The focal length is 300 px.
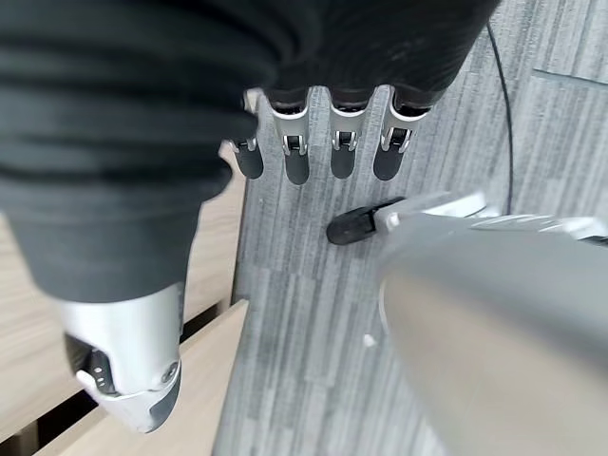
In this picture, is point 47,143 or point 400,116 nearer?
point 47,143

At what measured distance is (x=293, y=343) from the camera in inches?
27.35

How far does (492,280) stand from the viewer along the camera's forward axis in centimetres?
16.0

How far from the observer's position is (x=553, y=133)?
21.65 inches

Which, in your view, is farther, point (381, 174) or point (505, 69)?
point (505, 69)

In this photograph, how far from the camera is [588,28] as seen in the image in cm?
50.4

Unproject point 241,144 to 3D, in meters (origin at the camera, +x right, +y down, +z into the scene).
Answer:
(-0.024, -0.049, 0.151)

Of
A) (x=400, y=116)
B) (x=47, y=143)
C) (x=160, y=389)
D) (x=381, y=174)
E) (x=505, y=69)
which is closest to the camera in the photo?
(x=47, y=143)

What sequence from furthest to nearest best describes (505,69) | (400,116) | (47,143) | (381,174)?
(505,69), (381,174), (400,116), (47,143)

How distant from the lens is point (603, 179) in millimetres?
558

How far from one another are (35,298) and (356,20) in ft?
1.077

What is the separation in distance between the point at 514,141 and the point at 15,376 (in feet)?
2.630

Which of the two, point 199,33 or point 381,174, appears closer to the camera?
point 199,33

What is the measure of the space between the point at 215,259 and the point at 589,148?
736 mm

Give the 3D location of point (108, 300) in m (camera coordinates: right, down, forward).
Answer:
(-0.036, 0.012, 0.060)

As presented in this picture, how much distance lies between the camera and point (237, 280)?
688 mm

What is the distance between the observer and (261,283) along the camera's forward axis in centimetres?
68.1

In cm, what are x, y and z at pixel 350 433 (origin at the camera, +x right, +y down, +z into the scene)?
(14.5, 45.8, 71.4)

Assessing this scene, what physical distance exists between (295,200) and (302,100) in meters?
0.518

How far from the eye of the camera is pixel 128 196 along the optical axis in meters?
0.051

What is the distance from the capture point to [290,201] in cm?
64.0

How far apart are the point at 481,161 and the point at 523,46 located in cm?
20.8

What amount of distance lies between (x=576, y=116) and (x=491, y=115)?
0.148 metres
